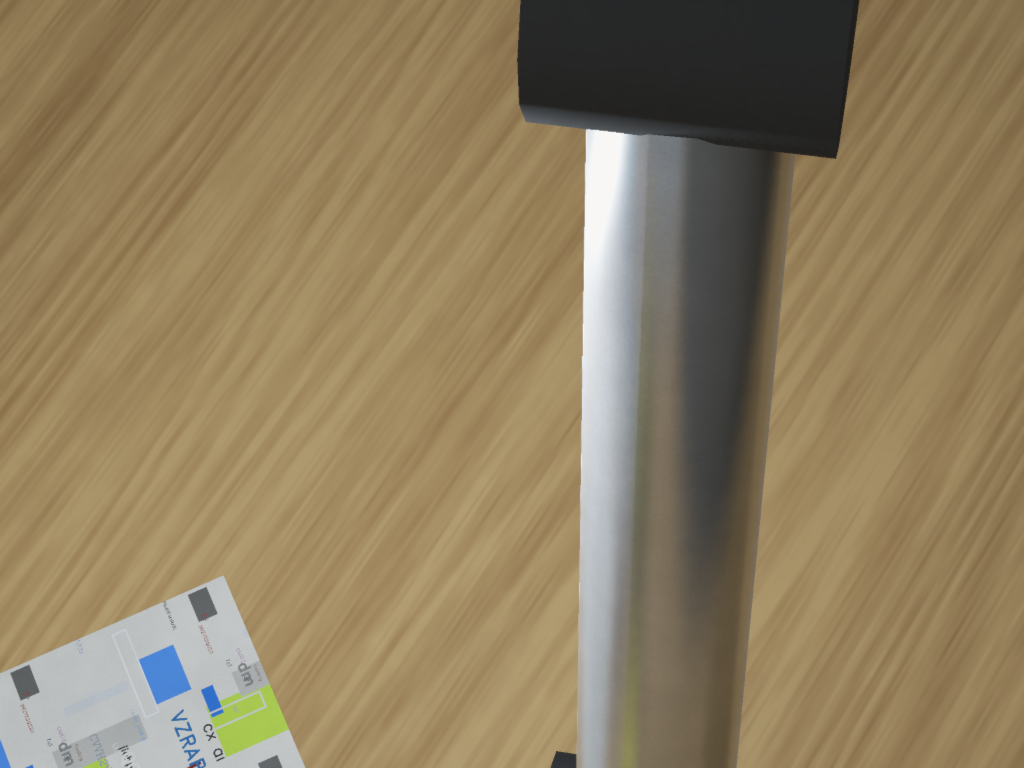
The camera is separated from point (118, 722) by 103.9 cm.
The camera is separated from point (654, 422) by 66.1 cm.
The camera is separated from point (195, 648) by 104.9 cm.
